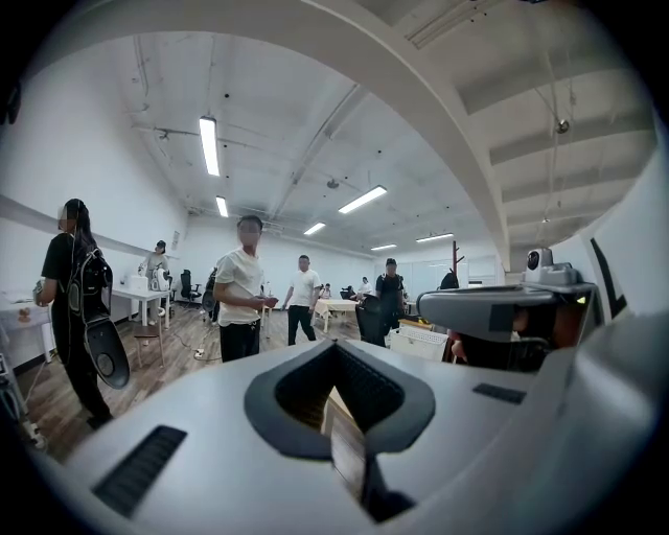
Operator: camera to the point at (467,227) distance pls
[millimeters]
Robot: 4607mm
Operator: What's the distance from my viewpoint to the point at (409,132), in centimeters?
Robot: 199.0cm
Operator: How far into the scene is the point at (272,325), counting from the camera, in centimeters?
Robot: 404.2cm
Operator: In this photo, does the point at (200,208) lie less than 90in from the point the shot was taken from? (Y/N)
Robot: N
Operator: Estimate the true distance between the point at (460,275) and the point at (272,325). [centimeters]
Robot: 629.0cm
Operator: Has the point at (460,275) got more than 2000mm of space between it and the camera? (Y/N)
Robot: Y
